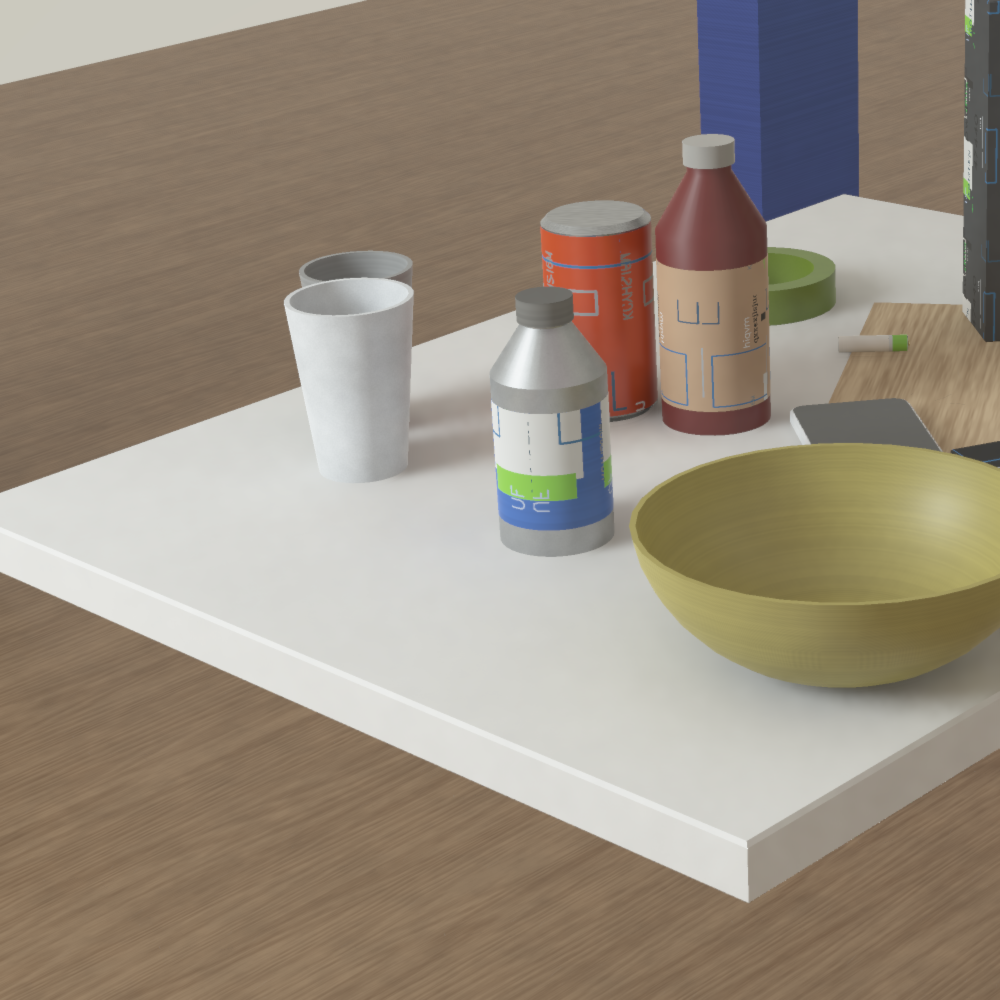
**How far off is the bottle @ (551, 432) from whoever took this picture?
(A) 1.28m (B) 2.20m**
A

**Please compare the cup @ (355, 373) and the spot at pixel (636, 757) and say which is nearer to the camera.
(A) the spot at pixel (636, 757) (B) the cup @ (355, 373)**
A

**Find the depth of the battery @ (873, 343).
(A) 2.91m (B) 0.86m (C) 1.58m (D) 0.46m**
C

